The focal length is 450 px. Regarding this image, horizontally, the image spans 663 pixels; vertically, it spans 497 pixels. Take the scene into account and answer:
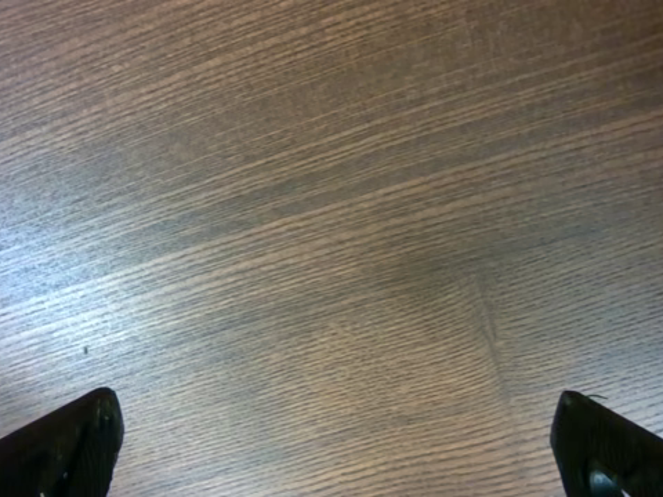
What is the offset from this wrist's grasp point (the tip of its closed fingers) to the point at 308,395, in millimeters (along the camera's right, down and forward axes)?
(-11, 28, 97)

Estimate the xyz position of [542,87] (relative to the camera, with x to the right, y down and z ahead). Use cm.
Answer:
(8.3, -6.4, 17.4)

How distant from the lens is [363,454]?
19.3 cm

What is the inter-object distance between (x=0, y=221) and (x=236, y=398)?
0.126m

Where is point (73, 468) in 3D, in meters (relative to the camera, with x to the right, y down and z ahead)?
(-0.046, 0.039, 0.080)

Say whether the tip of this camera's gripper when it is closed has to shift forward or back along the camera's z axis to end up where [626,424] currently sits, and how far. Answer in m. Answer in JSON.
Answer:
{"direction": "back", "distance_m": 0.021}

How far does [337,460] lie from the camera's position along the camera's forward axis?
0.194 metres

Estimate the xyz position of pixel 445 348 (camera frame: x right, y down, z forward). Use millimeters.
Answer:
(48, 42, 187)

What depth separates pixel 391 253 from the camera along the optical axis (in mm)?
184

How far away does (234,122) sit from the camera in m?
0.182

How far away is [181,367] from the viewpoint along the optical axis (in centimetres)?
19.4

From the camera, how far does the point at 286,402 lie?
193 millimetres

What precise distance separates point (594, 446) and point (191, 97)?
17.6 centimetres

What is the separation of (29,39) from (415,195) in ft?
0.560

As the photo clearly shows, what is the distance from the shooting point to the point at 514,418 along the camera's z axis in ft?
0.617

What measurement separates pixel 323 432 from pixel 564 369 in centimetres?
10.5

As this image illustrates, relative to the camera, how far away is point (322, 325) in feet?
0.619

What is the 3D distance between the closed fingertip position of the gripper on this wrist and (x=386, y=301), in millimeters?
95

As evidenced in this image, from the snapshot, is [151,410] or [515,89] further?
[151,410]

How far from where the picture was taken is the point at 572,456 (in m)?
0.086

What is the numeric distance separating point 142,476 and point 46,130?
15.6 centimetres

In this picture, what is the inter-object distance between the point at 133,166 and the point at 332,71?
0.298 feet

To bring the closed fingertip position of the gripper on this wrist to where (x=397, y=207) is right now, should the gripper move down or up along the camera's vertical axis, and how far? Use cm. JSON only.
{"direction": "up", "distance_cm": 5.1}
